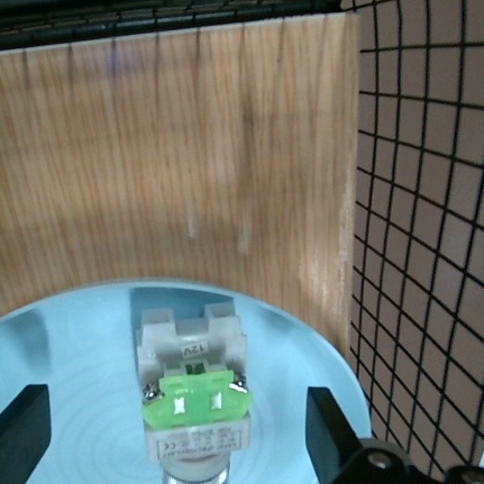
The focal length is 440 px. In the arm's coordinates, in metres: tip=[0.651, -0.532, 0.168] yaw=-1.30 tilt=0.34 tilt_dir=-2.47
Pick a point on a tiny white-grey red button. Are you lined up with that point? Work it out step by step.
Tiny white-grey red button: pixel (190, 419)
Where the gripper would land: (178, 410)
Error right in the image ≈ 0.003 m
Error up in the image ≈ 0.011 m, after correcting for the viewing angle (in raw pixels, the point is below the landing spot)
Image right, in the arm's axes = (cos(yaw), sin(yaw)) = (cos(-1.30), sin(-1.30)) = (0.267, -0.964)
Image up, in the arm's axes = (-sin(yaw), cos(yaw)) = (0.964, 0.267)
Move = error right * image right + error up * image up = 0.003 * (0.267, -0.964) + 0.011 * (0.964, 0.267) = (0.011, 0.000) m
Goal = tip + move = (0.651, -0.532) + (0.011, 0.000) = (0.662, -0.532) m
Distance to move = sqrt(0.011^2 + 0.000^2) = 0.011 m
Lined up (within 0.02 m)? 0.011 < 0.02, so yes
